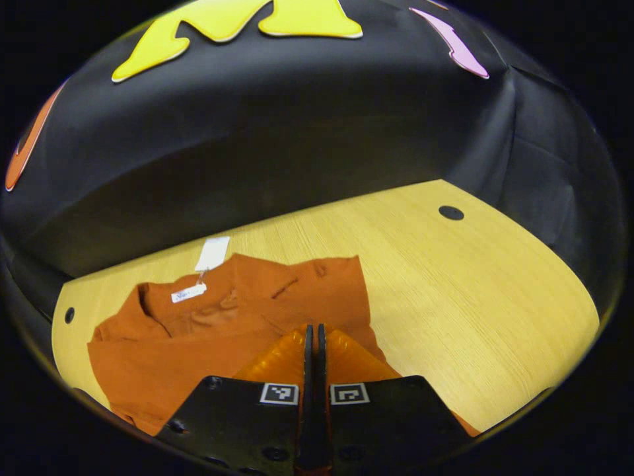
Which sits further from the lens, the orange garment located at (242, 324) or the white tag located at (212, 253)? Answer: white tag
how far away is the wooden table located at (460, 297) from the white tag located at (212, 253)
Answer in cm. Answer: 38.1
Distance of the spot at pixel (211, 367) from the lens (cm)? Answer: 15.3
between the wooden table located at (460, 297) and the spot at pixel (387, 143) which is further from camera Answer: spot at pixel (387, 143)
